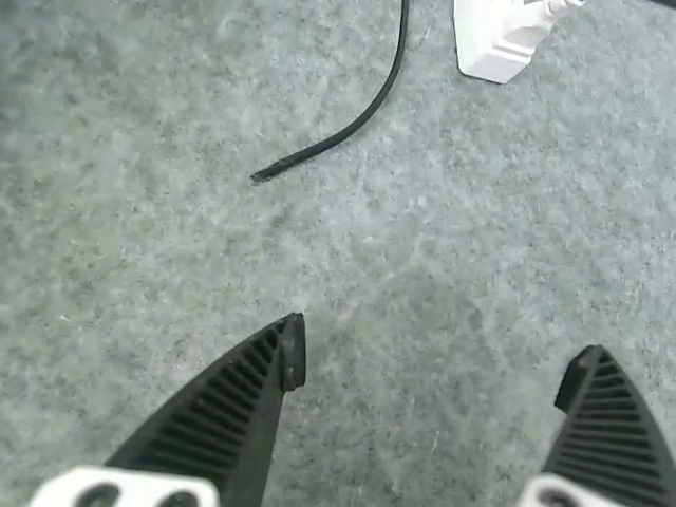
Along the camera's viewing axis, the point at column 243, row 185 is 0.168 m out.
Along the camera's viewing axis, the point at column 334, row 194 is 0.179 m out.
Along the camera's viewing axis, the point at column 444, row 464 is 0.170 m out.
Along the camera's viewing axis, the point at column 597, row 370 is 0.107 m out.
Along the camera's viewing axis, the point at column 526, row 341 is 0.196 m out.
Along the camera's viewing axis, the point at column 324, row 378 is 0.160 m out.
